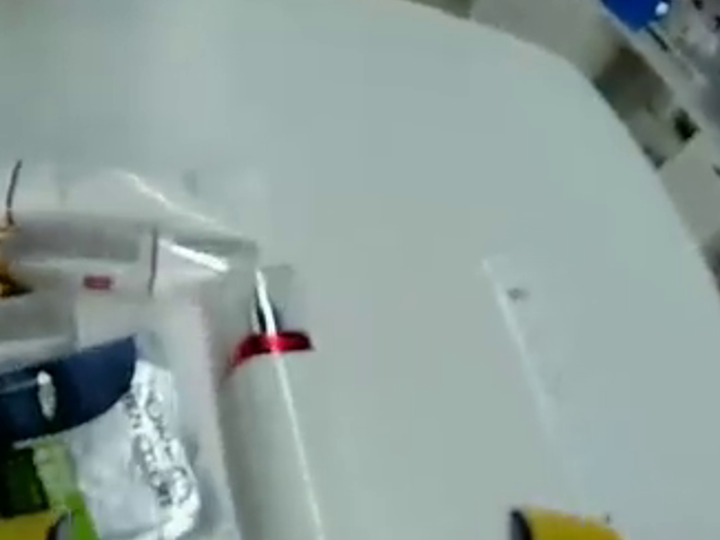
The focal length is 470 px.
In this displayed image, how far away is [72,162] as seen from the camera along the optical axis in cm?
25.7

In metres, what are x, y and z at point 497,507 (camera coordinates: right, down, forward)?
(0.092, 0.148, 0.259)

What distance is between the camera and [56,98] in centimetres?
27.8

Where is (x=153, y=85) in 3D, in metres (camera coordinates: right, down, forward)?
(-0.157, -0.151, 0.322)

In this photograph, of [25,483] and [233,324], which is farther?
[233,324]

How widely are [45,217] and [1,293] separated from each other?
0.160 feet

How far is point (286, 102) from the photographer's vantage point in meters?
0.368

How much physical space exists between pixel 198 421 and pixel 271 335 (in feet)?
0.190

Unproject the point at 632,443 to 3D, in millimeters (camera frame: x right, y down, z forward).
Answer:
(252, 147, 346)

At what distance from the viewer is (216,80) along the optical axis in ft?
1.151

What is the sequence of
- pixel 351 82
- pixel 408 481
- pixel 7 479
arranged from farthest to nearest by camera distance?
pixel 351 82
pixel 408 481
pixel 7 479

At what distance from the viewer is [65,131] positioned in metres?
0.267

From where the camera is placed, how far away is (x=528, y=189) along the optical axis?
1.501 ft

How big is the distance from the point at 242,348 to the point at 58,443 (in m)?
0.104

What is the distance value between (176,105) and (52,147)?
10.1 cm

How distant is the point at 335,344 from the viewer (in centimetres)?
27.0

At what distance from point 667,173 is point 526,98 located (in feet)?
5.147

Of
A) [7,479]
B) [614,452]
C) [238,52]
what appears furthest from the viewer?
[238,52]

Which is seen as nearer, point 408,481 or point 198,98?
point 408,481

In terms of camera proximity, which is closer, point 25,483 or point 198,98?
point 25,483

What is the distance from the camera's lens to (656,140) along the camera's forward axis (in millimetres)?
2826

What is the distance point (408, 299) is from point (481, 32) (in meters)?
0.577

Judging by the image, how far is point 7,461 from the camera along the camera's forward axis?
0.156 meters
